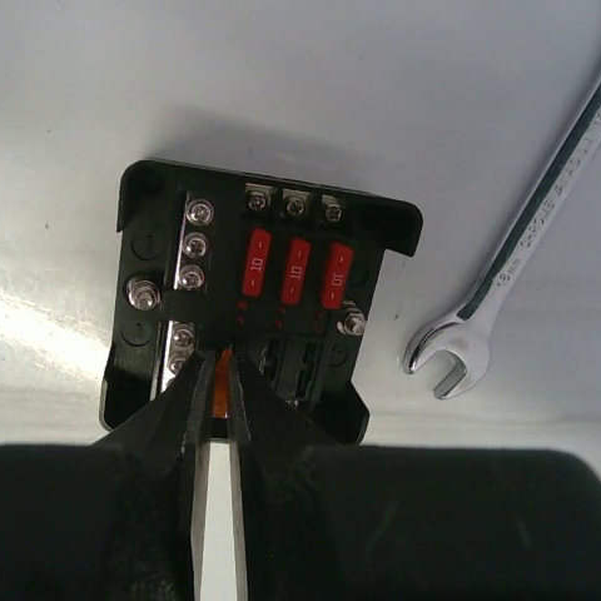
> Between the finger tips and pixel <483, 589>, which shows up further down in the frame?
pixel <483, 589>
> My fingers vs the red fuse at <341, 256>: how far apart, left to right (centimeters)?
right by 3.9 centimeters
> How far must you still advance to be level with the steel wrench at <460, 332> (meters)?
0.032 meters
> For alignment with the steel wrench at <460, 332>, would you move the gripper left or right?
right
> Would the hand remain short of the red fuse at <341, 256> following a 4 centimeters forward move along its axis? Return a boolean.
false
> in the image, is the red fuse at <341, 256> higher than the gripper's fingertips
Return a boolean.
true
